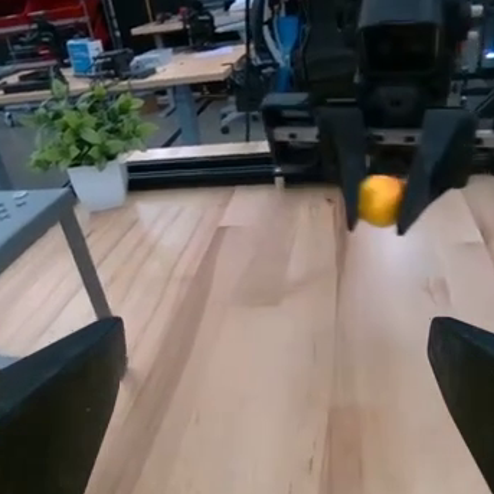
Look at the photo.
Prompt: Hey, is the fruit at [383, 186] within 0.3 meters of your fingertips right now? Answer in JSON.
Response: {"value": true}

